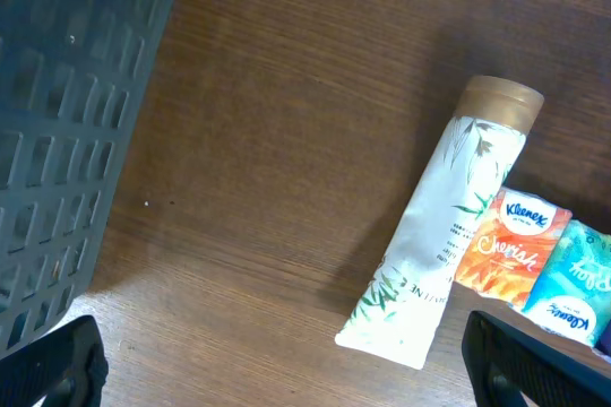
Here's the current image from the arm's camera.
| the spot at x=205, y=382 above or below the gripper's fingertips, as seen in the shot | below |
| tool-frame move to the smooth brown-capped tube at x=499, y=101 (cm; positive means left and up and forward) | (-13.6, 2.9, 16.5) |
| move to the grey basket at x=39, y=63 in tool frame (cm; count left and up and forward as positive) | (11.0, 5.7, 10.3) |
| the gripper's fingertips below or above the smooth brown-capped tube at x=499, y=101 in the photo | below |
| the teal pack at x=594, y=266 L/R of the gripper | right |
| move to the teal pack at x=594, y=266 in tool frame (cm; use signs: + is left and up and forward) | (-20.8, -7.3, 13.0) |
